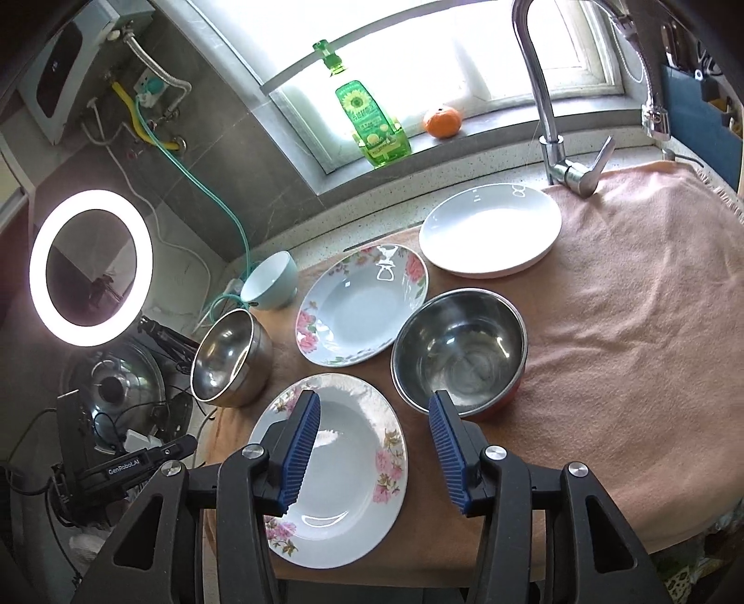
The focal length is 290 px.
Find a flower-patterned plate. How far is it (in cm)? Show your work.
Pixel: (360, 303)
Opposite edges: (313, 362), (405, 247)
Size in pixels = sqrt((405 - 313)^2 + (362 - 247)^2) = 147 px
Actual size: about 17.6 cm
Depth = focal length * actual size / size in pixels = 290 * 17.6 / 147 = 34.7 cm
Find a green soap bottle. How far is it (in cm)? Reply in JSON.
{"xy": [381, 137], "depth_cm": 44.2}
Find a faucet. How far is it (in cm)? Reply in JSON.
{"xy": [582, 179], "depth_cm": 26.1}
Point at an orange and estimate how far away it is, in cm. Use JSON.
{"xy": [442, 122], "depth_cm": 41.7}
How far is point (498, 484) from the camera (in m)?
0.064
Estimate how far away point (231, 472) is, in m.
0.065
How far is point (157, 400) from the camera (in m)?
0.555
